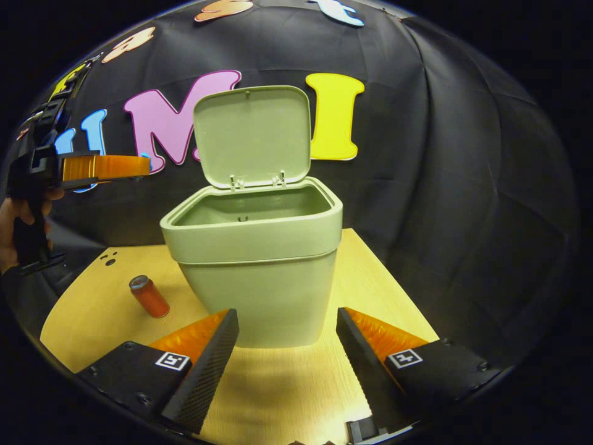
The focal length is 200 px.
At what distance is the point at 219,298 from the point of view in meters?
0.210

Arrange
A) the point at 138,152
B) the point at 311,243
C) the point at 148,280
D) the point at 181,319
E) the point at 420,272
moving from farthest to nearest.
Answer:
the point at 420,272, the point at 138,152, the point at 181,319, the point at 148,280, the point at 311,243

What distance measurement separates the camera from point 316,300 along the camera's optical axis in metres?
0.228

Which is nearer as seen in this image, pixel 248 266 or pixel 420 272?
pixel 248 266

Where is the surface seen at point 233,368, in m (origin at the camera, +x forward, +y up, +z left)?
(0.238, -0.285, 0.103)

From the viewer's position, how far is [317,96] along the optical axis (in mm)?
416

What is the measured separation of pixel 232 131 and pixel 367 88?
0.430 meters

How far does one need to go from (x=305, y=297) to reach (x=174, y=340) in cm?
16.7

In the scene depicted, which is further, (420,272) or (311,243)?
(420,272)

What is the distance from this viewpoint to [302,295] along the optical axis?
0.718ft

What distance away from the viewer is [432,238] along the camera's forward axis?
583 millimetres

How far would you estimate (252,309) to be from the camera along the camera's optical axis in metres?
0.224

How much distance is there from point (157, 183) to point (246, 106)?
16.30 inches

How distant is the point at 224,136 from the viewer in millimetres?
285

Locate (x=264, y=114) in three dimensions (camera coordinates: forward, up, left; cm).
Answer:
(27.2, 20.0, 4.8)

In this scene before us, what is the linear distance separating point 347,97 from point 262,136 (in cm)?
32.4

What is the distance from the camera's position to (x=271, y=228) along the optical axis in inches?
6.76

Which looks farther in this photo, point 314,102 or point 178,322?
point 314,102

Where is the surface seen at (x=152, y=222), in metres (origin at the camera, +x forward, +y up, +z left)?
(0.574, 0.003, 0.513)

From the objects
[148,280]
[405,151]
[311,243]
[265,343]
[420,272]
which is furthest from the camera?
[420,272]

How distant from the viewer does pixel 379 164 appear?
0.565 metres

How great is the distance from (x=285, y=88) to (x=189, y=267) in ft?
1.050

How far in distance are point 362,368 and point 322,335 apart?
288mm
